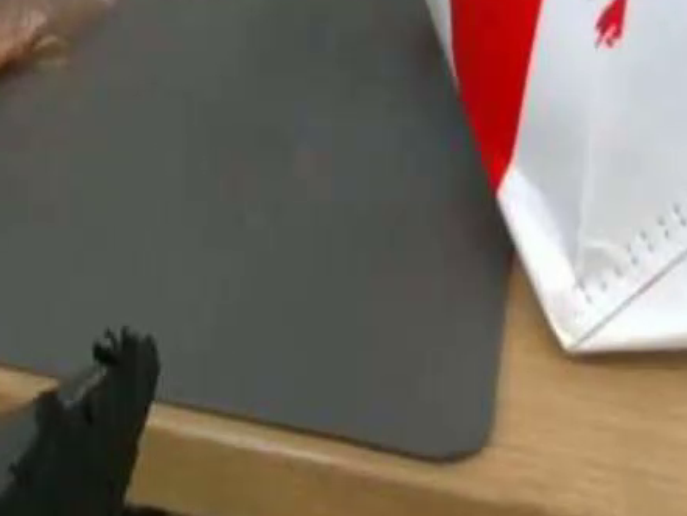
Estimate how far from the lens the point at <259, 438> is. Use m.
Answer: Maybe 0.20 metres.
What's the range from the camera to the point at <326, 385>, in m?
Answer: The point at <326, 385> sits about 0.21 metres away.
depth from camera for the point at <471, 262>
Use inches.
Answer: Estimated at 10 inches.
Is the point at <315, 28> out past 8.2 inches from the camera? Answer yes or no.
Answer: yes
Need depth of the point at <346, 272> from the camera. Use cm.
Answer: That's 26 centimetres.
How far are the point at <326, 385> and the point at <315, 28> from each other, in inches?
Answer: ~10 inches
